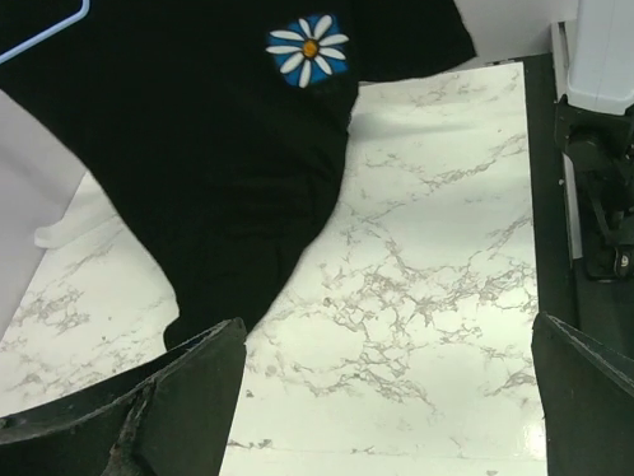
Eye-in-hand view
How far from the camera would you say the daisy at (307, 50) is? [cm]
Somewhere near 49.6 centimeters.

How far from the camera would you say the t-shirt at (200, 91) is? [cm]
Somewhere near 47.0 centimeters.

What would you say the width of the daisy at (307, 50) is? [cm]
Best guess: 7.5 centimeters.

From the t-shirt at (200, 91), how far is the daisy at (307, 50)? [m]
It's about 0.112 meters.

